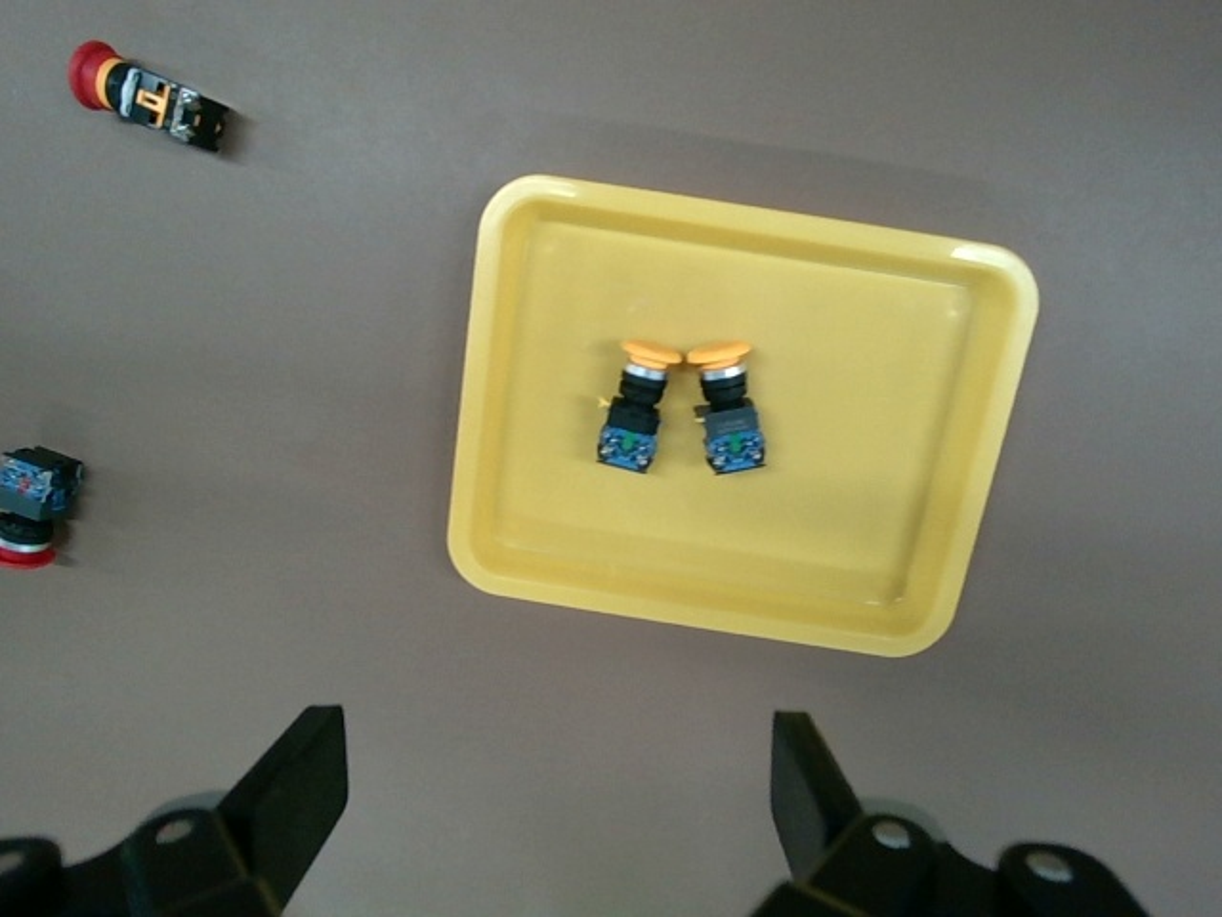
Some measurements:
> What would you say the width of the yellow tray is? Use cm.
approx. 33.6 cm
